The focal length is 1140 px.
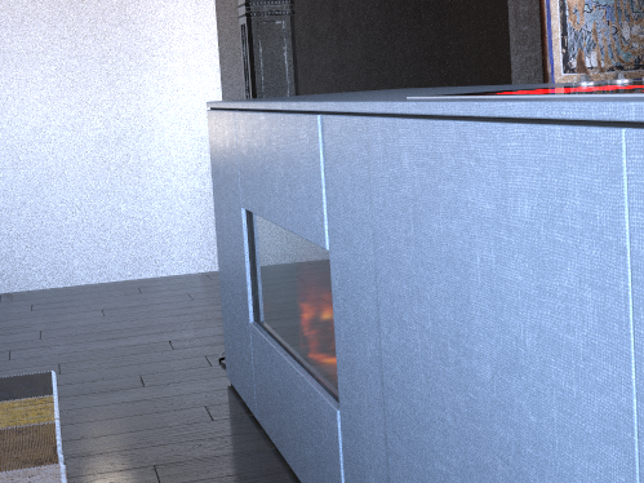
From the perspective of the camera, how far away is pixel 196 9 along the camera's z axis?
17.8ft

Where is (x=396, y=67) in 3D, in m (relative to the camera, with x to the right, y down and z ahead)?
(0.51, -1.17, 7.67)

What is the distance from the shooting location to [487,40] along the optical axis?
6.11m

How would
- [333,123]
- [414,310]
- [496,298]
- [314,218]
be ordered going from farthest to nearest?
[314,218]
[333,123]
[414,310]
[496,298]

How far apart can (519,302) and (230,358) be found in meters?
2.19

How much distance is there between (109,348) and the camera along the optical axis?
404 centimetres

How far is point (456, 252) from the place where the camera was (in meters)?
1.42

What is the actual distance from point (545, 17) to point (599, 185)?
496cm

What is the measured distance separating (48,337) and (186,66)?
1691 mm

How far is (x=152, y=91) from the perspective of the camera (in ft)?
17.8

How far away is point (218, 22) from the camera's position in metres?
11.3

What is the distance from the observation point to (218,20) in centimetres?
1127

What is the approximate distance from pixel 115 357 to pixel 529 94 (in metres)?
2.80

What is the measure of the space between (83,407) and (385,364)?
1726 millimetres

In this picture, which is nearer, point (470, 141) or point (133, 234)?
point (470, 141)

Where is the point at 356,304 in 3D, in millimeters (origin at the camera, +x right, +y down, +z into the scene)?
(59, 104, 1926)

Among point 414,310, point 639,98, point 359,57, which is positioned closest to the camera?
point 639,98

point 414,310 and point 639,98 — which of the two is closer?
point 639,98

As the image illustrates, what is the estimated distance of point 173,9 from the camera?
5.39 metres

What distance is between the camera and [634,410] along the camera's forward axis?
40.1 inches

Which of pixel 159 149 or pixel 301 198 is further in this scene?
pixel 159 149

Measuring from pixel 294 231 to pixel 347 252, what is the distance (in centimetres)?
39

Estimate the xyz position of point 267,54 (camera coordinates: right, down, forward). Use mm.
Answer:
(-170, -585, 3571)
